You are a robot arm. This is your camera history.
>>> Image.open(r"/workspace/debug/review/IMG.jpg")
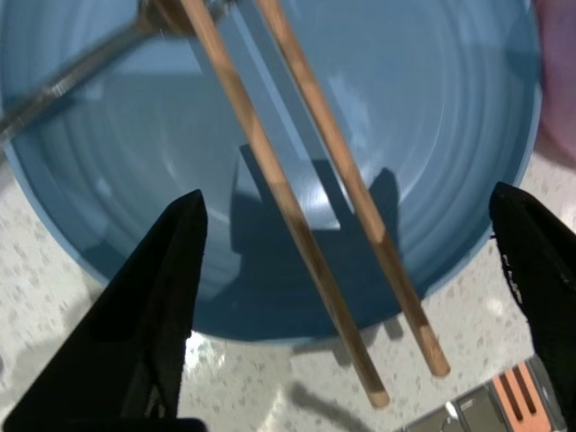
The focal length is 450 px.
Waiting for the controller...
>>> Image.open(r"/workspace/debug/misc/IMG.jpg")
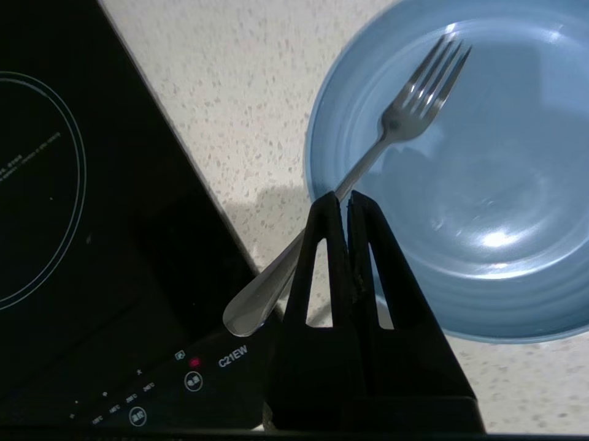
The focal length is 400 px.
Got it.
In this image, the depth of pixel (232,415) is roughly 24 cm.
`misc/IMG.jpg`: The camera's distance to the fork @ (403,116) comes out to 22 cm.
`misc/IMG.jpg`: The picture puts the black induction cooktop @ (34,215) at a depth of 28 cm.
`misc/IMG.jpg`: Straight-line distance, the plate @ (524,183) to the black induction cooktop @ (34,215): 32 cm.
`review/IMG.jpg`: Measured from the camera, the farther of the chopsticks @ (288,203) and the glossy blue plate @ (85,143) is the glossy blue plate.
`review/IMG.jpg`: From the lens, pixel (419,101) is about 19 cm away.
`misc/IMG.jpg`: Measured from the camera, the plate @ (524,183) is 21 cm away.
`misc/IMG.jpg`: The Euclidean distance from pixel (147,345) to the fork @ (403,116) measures 21 cm.
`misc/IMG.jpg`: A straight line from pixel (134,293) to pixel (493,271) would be 22 cm long.
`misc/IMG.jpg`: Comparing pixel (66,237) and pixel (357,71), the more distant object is pixel (66,237).
